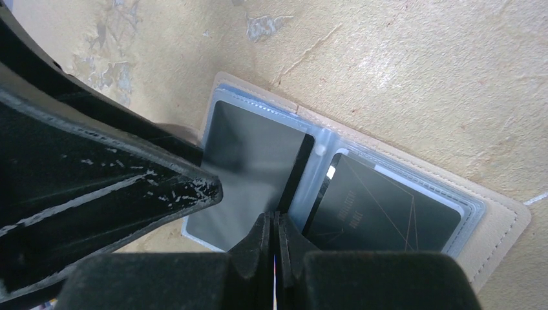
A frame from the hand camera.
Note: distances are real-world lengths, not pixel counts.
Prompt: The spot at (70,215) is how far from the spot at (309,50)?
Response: approximately 12.3 centimetres

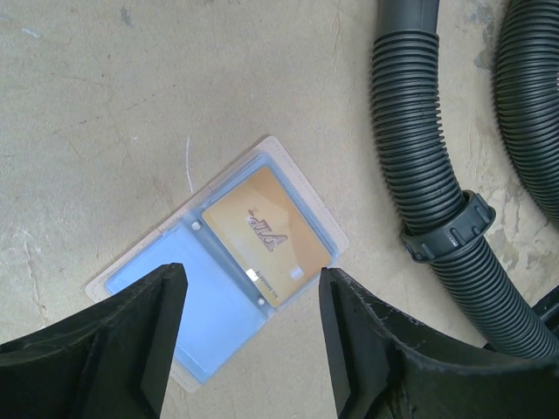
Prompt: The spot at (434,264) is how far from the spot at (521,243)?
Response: approximately 14.5 centimetres

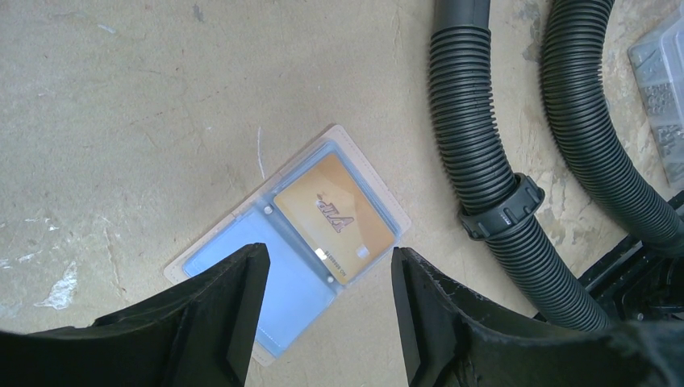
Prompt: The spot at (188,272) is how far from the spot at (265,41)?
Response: approximately 16.8 centimetres

